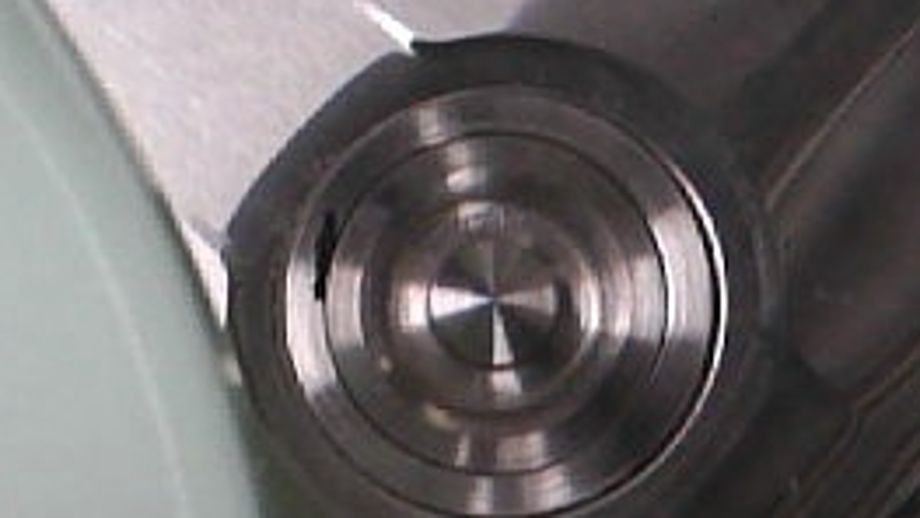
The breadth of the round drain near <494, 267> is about 130 mm.
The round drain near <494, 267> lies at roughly 437 mm from the camera.
